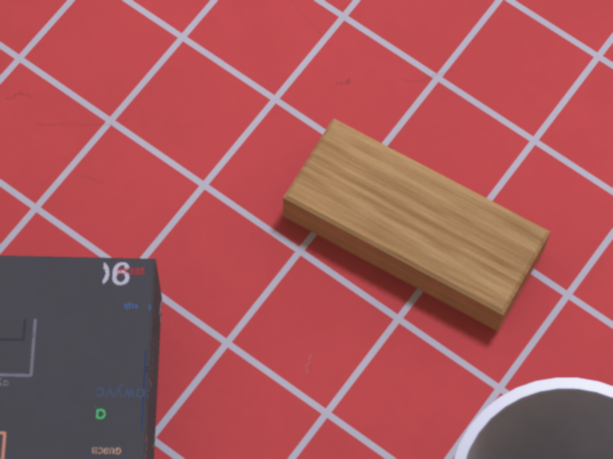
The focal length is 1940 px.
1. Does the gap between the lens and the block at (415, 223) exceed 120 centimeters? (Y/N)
N
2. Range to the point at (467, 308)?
64.4 centimeters
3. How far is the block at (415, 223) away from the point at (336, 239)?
2.9 centimeters
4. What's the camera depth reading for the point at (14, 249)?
65.7 centimeters
